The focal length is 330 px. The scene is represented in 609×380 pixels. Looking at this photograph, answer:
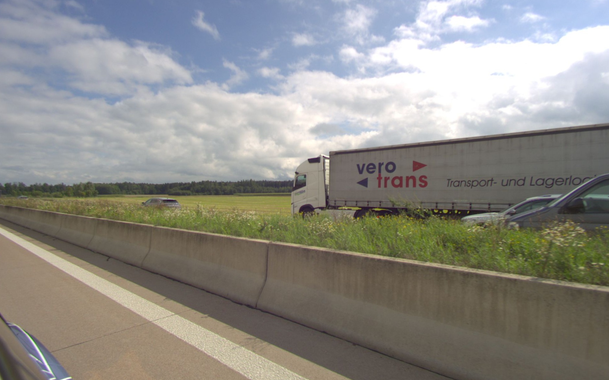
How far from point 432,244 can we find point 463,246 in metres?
0.73

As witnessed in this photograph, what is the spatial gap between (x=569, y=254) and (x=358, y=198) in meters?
13.7

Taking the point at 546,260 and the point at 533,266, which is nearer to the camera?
the point at 533,266

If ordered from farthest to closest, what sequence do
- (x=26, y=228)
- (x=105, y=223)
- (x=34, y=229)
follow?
(x=26, y=228) → (x=34, y=229) → (x=105, y=223)

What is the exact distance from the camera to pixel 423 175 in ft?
47.4

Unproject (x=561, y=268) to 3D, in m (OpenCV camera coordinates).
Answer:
(1.99, 0.59, 2.58)

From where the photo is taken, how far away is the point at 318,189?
1833 centimetres

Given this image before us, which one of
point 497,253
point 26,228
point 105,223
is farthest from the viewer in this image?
point 26,228

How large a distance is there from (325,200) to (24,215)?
14931 millimetres

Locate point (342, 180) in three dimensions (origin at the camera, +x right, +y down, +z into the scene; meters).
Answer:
(2.03, -0.49, 17.21)

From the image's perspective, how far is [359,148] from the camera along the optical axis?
1639 cm

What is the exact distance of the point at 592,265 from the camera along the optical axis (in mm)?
2483

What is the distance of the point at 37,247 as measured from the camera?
30.0 ft

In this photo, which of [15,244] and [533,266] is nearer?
[533,266]

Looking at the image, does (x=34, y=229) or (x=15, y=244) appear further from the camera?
(x=34, y=229)

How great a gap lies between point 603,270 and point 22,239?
1461 cm

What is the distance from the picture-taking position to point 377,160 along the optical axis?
15.9 m

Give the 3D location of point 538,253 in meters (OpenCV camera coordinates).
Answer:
(2.28, 0.60, 3.24)

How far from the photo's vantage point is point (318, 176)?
18.6 metres

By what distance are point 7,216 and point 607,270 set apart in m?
25.8

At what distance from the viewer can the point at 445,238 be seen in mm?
3855

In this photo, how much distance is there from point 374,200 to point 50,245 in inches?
498

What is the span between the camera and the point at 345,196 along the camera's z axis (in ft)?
55.9
